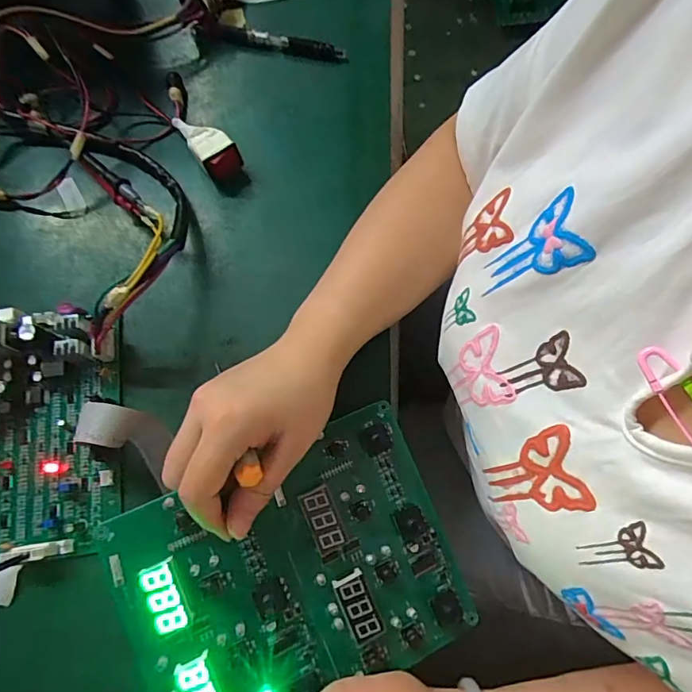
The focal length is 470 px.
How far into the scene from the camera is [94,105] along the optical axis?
1.385 feet

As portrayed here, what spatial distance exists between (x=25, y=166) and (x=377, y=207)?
0.309m

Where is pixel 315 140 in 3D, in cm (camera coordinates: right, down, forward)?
(-2.8, -18.7, 42.9)

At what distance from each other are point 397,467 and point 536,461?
115 millimetres

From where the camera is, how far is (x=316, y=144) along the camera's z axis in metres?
0.429

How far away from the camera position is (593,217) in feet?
0.687

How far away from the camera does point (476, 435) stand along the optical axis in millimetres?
284

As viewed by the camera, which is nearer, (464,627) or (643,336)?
(643,336)

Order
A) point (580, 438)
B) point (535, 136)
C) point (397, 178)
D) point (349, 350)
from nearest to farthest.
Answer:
point (580, 438) → point (535, 136) → point (349, 350) → point (397, 178)

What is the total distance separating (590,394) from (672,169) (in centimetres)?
10.1

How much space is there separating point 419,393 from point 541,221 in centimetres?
36.6

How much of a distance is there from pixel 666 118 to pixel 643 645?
0.766 ft

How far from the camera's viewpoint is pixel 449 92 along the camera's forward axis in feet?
2.608

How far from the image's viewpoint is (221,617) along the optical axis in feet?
0.970

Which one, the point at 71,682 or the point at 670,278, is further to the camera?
the point at 71,682

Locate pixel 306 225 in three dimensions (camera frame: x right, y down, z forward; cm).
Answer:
(-3.5, -10.7, 41.8)

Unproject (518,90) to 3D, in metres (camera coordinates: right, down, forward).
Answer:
(0.107, -0.158, 0.288)

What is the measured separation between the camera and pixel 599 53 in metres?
0.214

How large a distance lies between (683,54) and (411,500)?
284 mm

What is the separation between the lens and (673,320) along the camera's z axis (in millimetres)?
189

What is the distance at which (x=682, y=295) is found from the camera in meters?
0.185

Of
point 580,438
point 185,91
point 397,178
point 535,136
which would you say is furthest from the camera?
point 185,91
